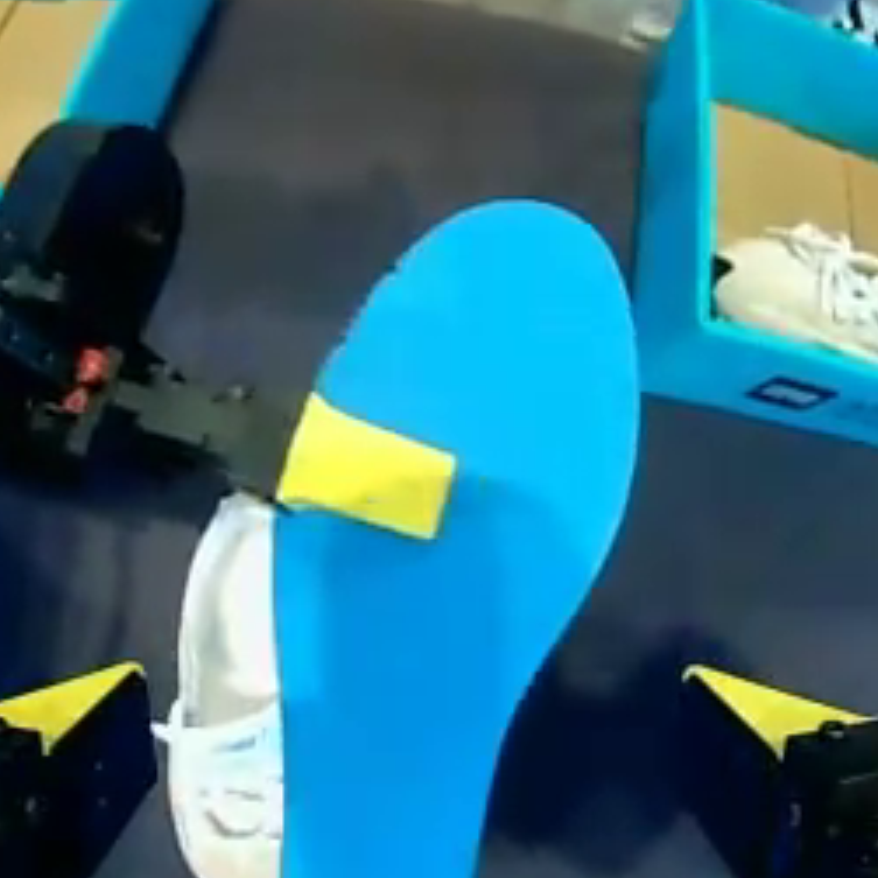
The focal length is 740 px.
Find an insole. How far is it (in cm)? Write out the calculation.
Position in the image: (494, 355)
Edge pixels: (276, 538), (567, 625)
Apparent span = √((567 − 276)² + (625 − 538)²) = 304 px
True span ≈ 7.7 cm
Distance from the camera = focal length × true span / apparent span = 740 × 7.7 / 304 = 18.7 cm
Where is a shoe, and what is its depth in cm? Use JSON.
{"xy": [222, 785], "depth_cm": 36.7}
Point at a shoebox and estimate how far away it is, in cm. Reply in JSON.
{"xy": [753, 57], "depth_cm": 52.6}
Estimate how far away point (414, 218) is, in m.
0.55
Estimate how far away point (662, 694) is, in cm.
48.8
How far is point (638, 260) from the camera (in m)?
0.55
